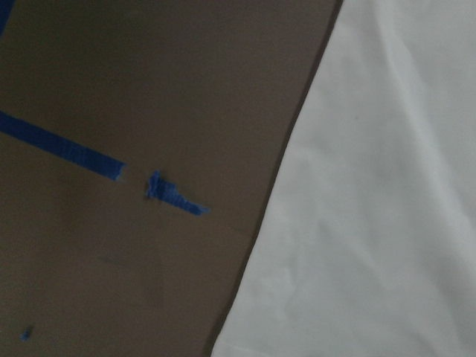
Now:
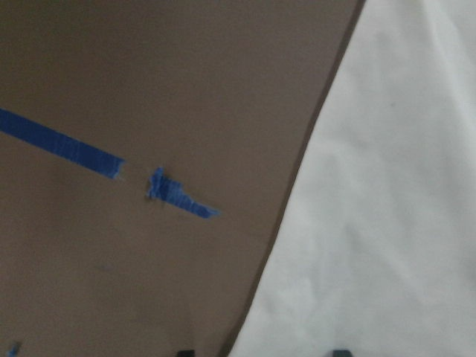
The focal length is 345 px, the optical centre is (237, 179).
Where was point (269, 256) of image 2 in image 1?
[252, 248]
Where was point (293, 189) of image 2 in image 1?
[273, 189]
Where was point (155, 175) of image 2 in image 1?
[153, 177]
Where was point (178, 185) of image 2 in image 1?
[173, 186]
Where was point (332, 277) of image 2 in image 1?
[307, 265]
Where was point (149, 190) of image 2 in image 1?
[147, 191]
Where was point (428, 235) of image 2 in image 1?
[388, 228]
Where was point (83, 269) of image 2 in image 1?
[88, 261]
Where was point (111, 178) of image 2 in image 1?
[113, 179]
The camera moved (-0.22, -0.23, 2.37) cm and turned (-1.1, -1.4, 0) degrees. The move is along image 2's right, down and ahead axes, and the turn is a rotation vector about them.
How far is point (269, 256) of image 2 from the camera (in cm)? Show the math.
Same point in image 1: (252, 248)
Lens distortion: small
With the camera's turn undone = (252, 248) rotated by (1.1, 1.4, 0) degrees = (260, 241)
Parallax in y = 241 - 256 = -15 px
Pixels from centre = 241 - 179 = 62 px
Depth = (focal length × move down - pixels from centre × move ahead) / parallax = (345 × (-0.23) - 62 × 2.37) / (-15) = (-79.35 - 146.94) / (-15) = -226.29 / (-15) = 15.1 cm
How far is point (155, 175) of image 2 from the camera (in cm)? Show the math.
Same point in image 1: (153, 177)
Lens distortion: small
With the camera's turn undone = (153, 177) rotated by (1.1, 1.4, 0) degrees = (162, 170)
Parallax in x = 162 - 155 = 7 px, too small to triangulate
Depth by eye ≈ 15.8 cm
